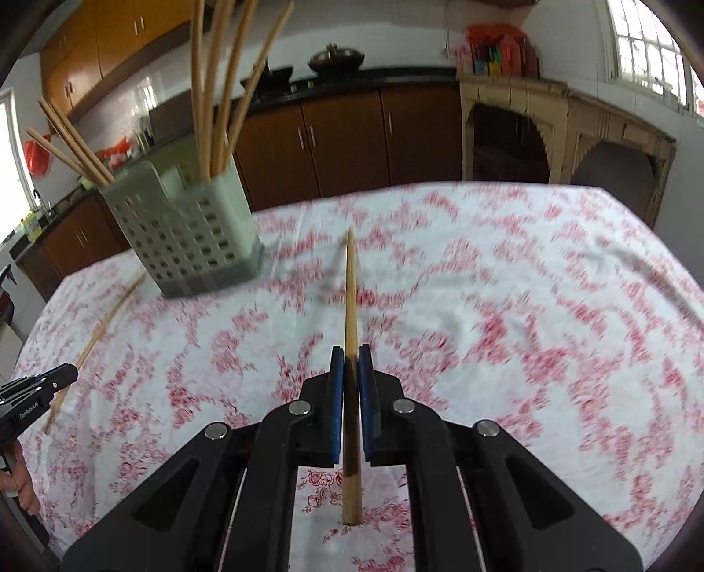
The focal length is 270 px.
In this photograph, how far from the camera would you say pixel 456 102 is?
3.464ft

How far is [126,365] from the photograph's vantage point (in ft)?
0.612

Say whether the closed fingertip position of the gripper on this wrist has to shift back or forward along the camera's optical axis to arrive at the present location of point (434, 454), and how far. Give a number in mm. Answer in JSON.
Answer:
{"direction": "back", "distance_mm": 72}

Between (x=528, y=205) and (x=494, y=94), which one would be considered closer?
(x=528, y=205)

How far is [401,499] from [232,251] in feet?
0.755

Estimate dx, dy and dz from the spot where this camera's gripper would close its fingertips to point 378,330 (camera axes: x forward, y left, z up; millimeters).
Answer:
(60, -18, 5)

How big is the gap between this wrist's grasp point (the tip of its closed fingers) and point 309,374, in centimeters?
5.3

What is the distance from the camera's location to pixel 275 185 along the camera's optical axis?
1329 mm

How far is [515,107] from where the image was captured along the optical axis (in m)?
0.624

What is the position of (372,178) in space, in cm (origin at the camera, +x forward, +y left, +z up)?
(135.5, -10.6, 56.3)

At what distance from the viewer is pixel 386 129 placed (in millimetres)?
1167

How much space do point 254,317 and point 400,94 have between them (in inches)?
50.73

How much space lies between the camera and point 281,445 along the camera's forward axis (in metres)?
0.061

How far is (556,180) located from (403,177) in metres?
0.900

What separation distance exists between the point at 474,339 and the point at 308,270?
15.6 centimetres

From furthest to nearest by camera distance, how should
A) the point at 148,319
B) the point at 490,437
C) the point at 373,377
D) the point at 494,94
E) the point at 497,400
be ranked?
the point at 494,94, the point at 148,319, the point at 497,400, the point at 373,377, the point at 490,437

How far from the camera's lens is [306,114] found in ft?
3.589

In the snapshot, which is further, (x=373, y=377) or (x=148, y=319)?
(x=148, y=319)

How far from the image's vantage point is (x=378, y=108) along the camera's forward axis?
1096 millimetres

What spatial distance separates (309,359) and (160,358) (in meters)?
0.141

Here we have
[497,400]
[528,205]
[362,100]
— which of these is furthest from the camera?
[362,100]

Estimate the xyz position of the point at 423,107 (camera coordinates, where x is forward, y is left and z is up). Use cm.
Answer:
(108.8, -34.8, 87.0)

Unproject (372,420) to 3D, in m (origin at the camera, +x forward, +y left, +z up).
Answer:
(0.074, -0.006, -0.040)

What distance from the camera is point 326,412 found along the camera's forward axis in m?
0.076

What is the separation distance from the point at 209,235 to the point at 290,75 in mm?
1473

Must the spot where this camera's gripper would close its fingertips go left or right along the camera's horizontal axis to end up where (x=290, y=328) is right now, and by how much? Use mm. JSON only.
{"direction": "left", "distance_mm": 48}

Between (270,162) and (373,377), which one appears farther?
(270,162)
